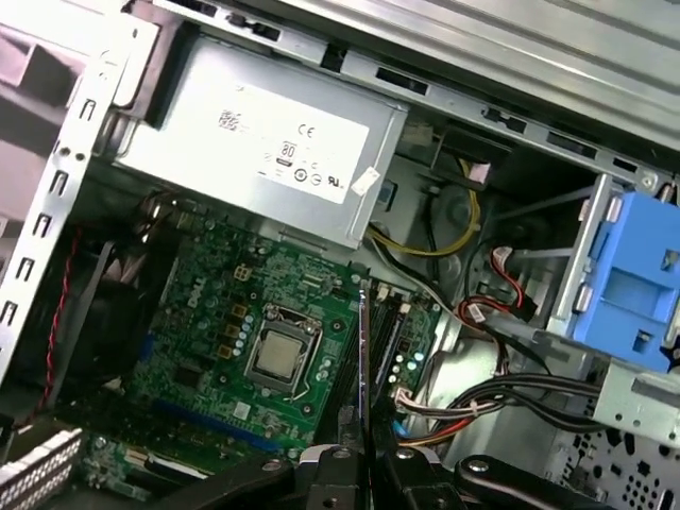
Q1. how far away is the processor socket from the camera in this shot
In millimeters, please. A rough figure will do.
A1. 350 mm

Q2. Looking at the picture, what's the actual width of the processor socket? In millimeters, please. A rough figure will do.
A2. 49 mm

